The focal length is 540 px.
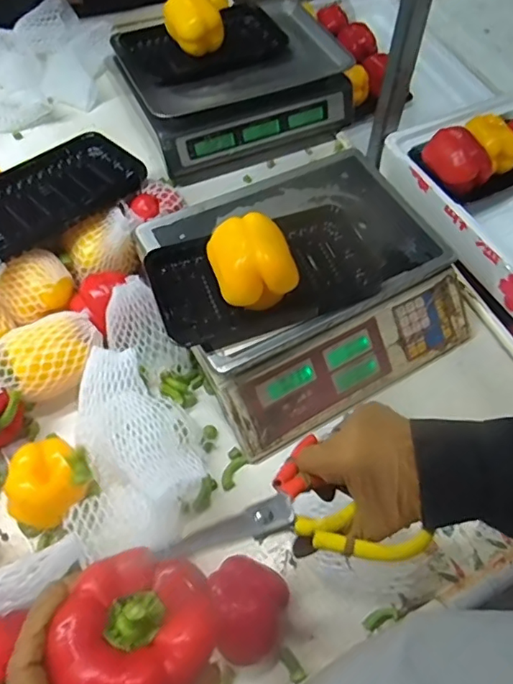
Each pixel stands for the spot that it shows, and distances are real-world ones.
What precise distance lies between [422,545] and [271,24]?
0.822 meters

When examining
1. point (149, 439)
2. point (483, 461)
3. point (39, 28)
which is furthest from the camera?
point (39, 28)

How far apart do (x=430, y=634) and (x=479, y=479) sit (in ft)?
0.321

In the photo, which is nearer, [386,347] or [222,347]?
[222,347]

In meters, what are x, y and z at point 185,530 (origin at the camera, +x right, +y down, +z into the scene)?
(-0.070, 0.191, 0.582)

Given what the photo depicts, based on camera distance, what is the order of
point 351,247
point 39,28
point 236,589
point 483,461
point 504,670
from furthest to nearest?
1. point 39,28
2. point 351,247
3. point 236,589
4. point 483,461
5. point 504,670

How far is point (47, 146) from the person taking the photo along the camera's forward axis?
923mm

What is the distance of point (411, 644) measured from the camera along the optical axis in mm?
328

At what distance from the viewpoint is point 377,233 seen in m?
0.653

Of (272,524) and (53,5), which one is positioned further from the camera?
(53,5)

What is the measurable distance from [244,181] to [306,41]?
0.826 ft

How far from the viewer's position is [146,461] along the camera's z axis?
0.553 meters

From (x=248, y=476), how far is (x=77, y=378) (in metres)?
0.220

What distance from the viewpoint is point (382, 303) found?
2.048ft

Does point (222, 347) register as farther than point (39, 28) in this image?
No

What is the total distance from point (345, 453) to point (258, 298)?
0.230m

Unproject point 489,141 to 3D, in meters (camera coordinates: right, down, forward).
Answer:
(0.338, -0.292, 0.735)

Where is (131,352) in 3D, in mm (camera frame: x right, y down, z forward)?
(-140, 9, 635)

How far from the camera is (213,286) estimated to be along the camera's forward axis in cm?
59.5

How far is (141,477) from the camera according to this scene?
0.549 metres

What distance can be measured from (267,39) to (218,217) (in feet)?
1.265

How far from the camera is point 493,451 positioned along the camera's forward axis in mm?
354

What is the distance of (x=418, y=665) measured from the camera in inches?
11.88
